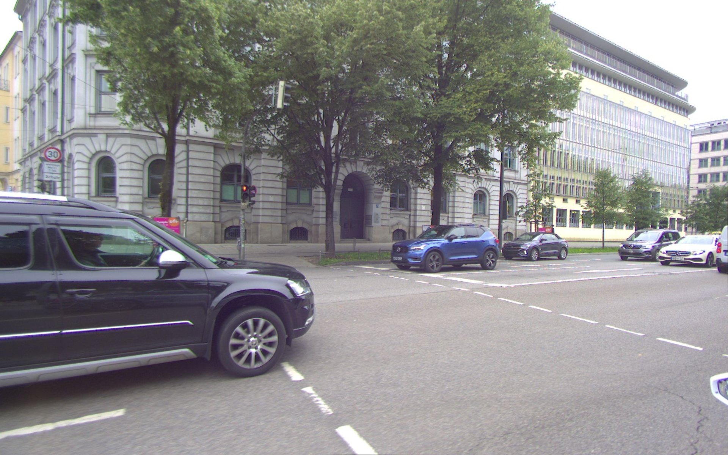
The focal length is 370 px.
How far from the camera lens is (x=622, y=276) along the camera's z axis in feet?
36.3

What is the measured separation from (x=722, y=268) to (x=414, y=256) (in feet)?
41.0

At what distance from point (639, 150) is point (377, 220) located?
43359 mm

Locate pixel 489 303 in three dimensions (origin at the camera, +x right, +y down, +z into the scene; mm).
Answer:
(2300, 1324, 6989)

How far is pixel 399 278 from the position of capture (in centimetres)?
1017

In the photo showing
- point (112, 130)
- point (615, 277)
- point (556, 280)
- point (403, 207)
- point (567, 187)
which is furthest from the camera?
point (567, 187)

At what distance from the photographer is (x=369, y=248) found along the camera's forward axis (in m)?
22.8

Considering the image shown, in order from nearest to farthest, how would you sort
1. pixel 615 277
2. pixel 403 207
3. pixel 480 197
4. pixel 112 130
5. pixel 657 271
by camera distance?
pixel 615 277 < pixel 657 271 < pixel 112 130 < pixel 403 207 < pixel 480 197

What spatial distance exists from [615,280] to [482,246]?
431 centimetres

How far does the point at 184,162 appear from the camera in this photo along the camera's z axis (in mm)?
22225

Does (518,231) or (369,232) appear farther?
(518,231)

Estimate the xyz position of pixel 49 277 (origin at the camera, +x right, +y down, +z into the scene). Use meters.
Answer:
(-2.43, 0.35, 2.87)

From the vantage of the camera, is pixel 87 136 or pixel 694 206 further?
pixel 694 206

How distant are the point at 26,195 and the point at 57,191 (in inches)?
438

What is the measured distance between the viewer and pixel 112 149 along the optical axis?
2078cm

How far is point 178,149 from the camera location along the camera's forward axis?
2206cm

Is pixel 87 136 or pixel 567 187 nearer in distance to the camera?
pixel 87 136

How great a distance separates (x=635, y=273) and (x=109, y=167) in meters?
29.8

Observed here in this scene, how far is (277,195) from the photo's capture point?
24.8m

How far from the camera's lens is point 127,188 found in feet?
68.2

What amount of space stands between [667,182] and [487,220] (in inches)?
1491

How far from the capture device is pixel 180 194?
22185 millimetres

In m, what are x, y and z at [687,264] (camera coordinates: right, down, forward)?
(13.74, 1.41, 15.97)
